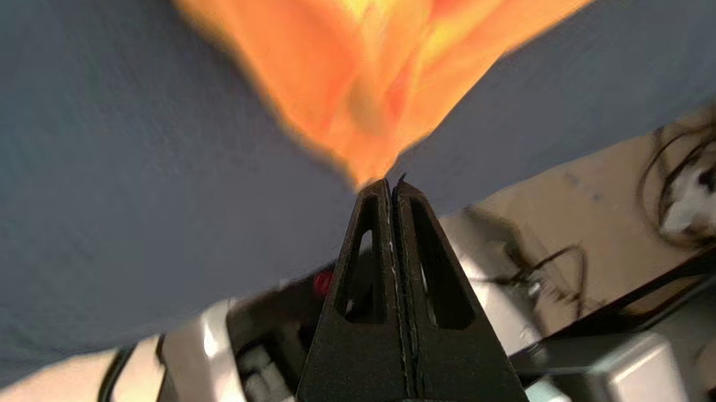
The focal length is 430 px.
**Question:** Estimate depth: point (463, 95). Tell me briefly.
**Answer:** Point (463, 95) is at a depth of 21.8 cm.

**Question:** What's the z-distance of point (407, 162) from the camera? Tell me briefly.
**Answer:** The distance between the lens and point (407, 162) is 21.9 cm.

**Question:** Quick one: point (598, 244) nearer the lens than point (132, 103)? (yes/no)
**Answer:** No.

**Question:** Please verify whether the lens is less than 10 cm from point (487, 164). (yes/no)
**Answer:** No.

**Question:** Range to point (67, 84)? Tell me briefly.
**Answer:** From the viewpoint of this photo, point (67, 84) is 15.0 cm away.

**Question:** What distance separates point (643, 229) from the camera? Tell me briefly.
**Answer:** The distance between the lens and point (643, 229) is 98.1 cm.

